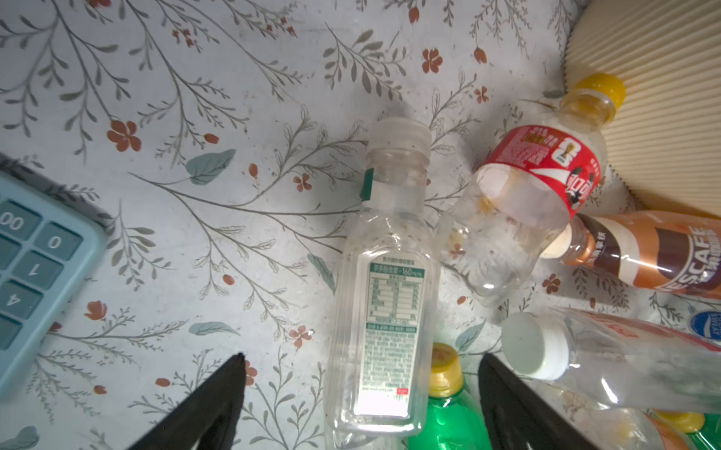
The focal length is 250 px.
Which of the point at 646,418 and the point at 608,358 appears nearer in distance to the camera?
the point at 608,358

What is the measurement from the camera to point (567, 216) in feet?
0.476

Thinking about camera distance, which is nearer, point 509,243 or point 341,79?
point 509,243

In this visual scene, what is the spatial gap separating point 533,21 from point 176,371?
1.157ft

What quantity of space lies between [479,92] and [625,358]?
19.5 centimetres

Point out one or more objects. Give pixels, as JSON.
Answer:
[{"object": "green bottle", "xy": [444, 409]}, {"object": "pale blue calculator", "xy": [35, 264]}, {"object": "clear white-labelled bottle", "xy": [386, 291]}]

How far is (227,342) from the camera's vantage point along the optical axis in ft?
0.576

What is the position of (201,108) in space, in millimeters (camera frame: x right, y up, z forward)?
(-102, 69, 161)

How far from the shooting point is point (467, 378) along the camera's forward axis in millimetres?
212

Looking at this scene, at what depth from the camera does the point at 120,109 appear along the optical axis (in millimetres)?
154

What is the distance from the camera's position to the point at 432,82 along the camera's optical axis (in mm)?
185

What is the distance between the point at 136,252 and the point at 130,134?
0.226 ft

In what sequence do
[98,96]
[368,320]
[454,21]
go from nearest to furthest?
[368,320]
[98,96]
[454,21]

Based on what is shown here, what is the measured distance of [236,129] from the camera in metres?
0.165

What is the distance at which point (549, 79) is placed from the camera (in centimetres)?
20.1

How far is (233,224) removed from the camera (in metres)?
0.170

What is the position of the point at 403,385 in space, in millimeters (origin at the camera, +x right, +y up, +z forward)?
(22, -78, 132)

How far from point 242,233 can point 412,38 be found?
0.175 meters
